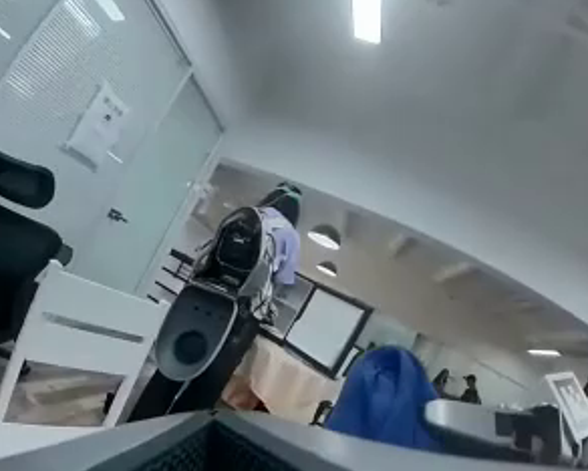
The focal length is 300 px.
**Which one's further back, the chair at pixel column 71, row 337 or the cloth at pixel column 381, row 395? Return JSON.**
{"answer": "chair"}

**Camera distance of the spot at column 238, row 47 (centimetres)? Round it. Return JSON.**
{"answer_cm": 268}

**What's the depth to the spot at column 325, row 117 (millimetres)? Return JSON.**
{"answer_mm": 3203}

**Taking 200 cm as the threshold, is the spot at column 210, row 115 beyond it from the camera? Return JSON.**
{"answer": true}

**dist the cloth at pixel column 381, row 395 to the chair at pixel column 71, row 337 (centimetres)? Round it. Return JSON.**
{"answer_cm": 69}

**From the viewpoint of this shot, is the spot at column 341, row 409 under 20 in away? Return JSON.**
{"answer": true}

